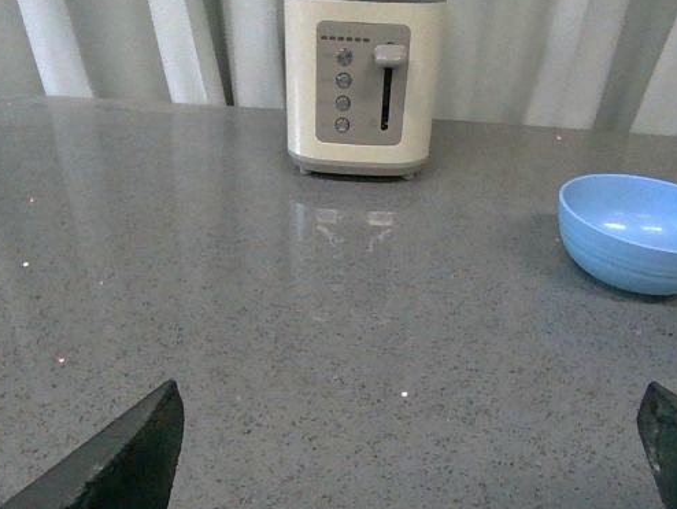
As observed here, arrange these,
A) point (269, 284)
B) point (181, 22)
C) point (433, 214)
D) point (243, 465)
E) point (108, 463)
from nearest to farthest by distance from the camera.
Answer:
point (108, 463) < point (243, 465) < point (269, 284) < point (433, 214) < point (181, 22)

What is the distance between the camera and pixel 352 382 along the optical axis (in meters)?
0.32

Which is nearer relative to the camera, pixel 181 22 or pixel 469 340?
pixel 469 340

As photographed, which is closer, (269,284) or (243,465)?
(243,465)

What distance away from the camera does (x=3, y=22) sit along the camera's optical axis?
2.631 ft

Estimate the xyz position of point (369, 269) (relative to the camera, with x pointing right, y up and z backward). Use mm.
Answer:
(24, -12, -426)

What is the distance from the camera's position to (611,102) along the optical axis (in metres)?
0.78

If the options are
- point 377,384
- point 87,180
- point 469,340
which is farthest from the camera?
point 87,180

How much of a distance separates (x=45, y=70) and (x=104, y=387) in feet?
2.20

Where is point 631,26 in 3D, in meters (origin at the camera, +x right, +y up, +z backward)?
(0.388, 0.301, -0.725)

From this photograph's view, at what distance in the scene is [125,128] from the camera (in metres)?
0.72

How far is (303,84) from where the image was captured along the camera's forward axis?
1.728 feet

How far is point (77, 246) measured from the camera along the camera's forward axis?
44.6cm

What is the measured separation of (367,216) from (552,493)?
0.31m

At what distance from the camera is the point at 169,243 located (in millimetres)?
455

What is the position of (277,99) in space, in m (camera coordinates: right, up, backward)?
(-0.087, 0.222, -0.804)

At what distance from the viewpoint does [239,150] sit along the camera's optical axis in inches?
26.04

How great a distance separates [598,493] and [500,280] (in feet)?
0.62

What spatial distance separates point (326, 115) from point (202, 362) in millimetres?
300

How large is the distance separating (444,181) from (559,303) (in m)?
0.23

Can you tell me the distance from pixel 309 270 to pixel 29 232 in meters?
0.24

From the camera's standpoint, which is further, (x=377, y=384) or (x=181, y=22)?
(x=181, y=22)

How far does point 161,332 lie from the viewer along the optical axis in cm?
35.0
